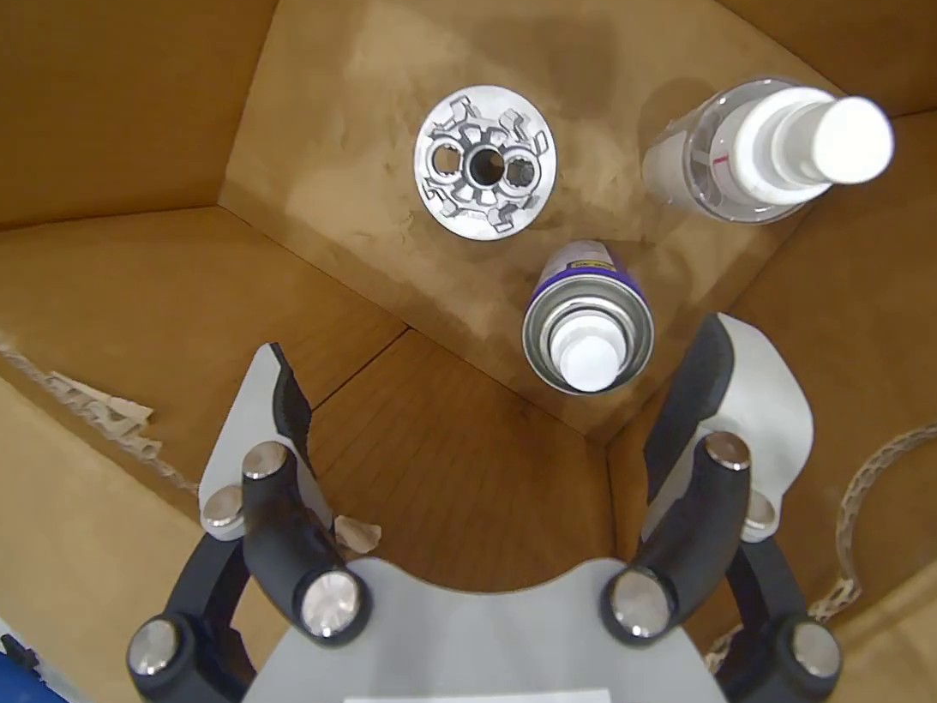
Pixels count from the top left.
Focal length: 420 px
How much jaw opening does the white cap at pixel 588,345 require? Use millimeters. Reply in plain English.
The real width of the white cap at pixel 588,345 is roughly 25 mm.

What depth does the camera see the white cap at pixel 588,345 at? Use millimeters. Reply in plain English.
The distance between the lens and the white cap at pixel 588,345 is 133 mm.

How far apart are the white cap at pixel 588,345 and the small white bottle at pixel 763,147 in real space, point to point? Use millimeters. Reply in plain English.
The estimated distance from the small white bottle at pixel 763,147 to the white cap at pixel 588,345 is 73 mm.

